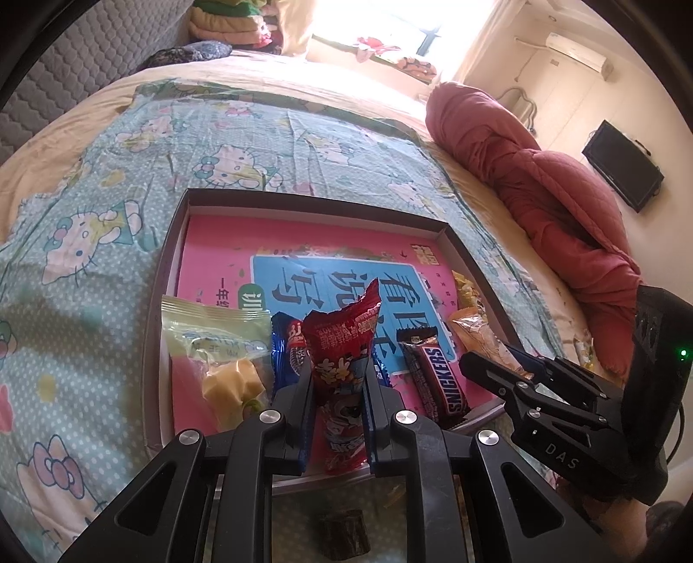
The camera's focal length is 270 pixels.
Input: Could you estimate how far the red snack packet at (342, 342) is from the camera?
Output: Maybe 3.7 inches.
Input: What's the range from the camera to the shallow grey box at (171, 242)?
Output: Its depth is about 6.4 inches.
Input: Need to know if point (405, 195) is further from the camera than the rolled red quilt at (559, 186).
Output: no
Input: Estimate the camera's range to point (478, 133).
Output: 22.8 inches or so.
Input: I need the actual distance from the shallow grey box at (171, 242) to the rolled red quilt at (559, 186), not the on-screen one.
Output: About 32.1 inches, straight-line.
Input: If you measured straight from point (405, 195) to the red snack packet at (342, 342) with a ruler, what would you get?
Output: My estimate is 14.2 inches.
Input: Find the real distance, not the image one, between point (144, 325) and point (507, 194).
Output: My estimate is 34.7 inches.
